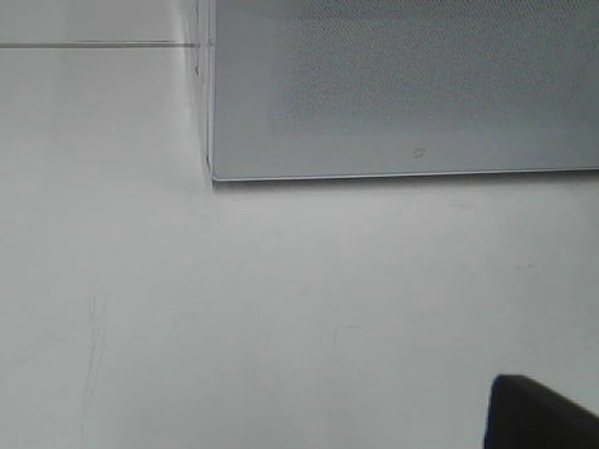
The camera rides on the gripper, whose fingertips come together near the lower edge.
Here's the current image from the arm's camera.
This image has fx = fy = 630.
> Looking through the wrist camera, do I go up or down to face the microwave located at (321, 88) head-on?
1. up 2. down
1
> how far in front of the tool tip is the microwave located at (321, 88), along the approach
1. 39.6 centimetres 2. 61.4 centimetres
1
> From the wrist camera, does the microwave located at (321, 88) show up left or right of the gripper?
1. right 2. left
1
